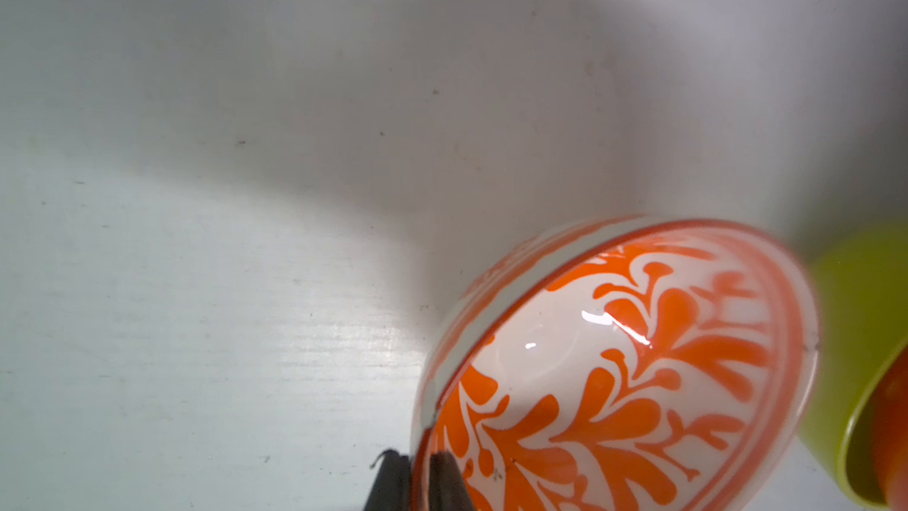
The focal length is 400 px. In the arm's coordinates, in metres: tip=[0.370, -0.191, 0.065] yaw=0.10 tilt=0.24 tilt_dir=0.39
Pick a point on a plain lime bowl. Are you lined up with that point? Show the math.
Plain lime bowl: at (887, 275)
Spot straight below the gripper: (388, 332)
Gap right in the image ≈ 0.163 m
Gap up in the image ≈ 0.021 m
Image right, in the arm's axes = (cos(yaw), sin(yaw)) = (cos(0.10), sin(0.10)) = (0.995, 0.100)
Image up, in the arm's axes = (-sin(yaw), cos(yaw)) = (-0.100, 0.995)
Move = gap right × image right + gap up × image up = 0.163 × (0.995, 0.100) + 0.021 × (-0.100, 0.995) = (0.160, 0.037) m
New position = tip + move = (0.370, -0.191) + (0.160, 0.037) = (0.530, -0.154) m
Length of the move = √(0.160² + 0.037²) = 0.164 m
Lined up (within 0.02 m)? 0.164 ≥ 0.02, so no
